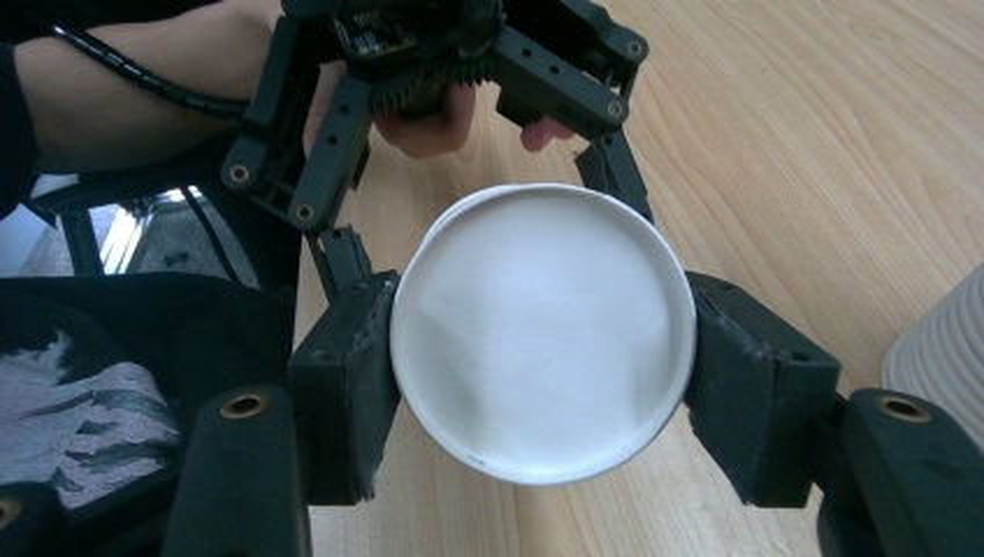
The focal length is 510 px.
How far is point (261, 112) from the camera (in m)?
0.151
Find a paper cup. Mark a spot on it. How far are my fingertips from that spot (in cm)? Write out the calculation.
Where the fingertips would meet: at (531, 307), depth ≈ 11.2 cm
Paper cup: at (544, 321), depth ≈ 8.9 cm
Ahead = object depth - fingertip depth = 8.9 - 11.2 = -2.3 cm
Right of the fingertips ≈ 0.1 cm
Down from the fingertips ≈ 0.1 cm
Distance = √(ahead² + right² + down²) = √((-2.3)² + 0.1² + 0.1²) = 2.3 cm
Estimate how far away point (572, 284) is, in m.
0.089
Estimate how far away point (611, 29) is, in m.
0.168
